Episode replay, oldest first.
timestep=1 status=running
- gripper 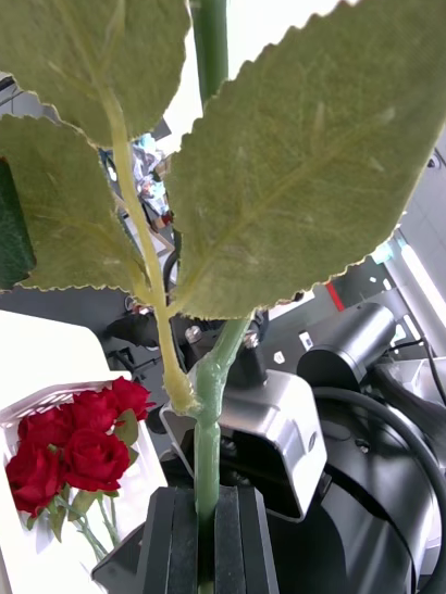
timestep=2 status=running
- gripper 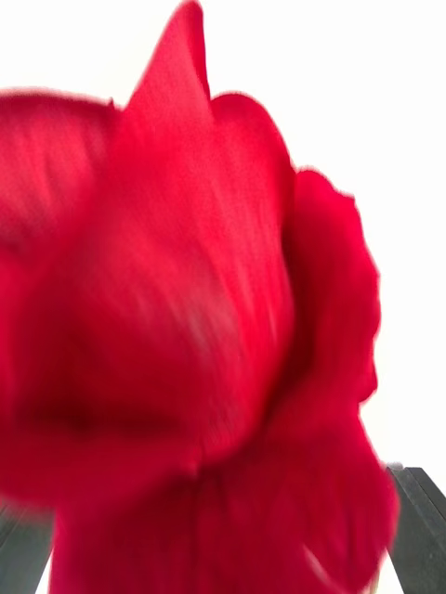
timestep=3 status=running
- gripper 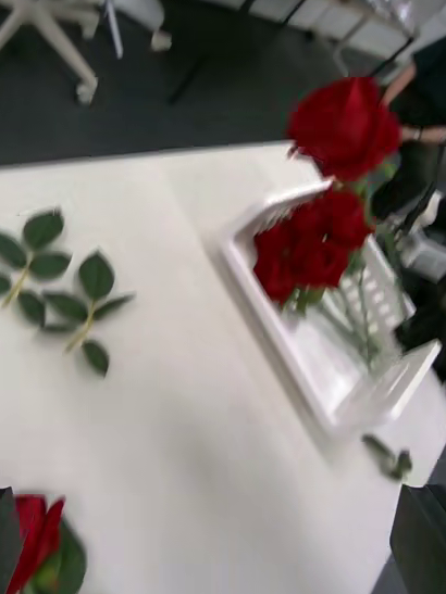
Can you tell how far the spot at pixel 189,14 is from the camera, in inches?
94.0 inches
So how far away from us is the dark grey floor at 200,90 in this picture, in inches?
85.2 inches
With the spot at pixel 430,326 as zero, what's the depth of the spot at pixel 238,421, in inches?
6.4 inches
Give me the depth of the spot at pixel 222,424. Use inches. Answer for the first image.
4.6 inches
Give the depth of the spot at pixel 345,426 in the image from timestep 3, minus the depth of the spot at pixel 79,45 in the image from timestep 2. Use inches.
21.6 inches
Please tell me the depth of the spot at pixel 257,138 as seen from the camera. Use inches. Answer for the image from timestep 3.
91.2 inches
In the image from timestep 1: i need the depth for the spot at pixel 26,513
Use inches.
20.8 inches
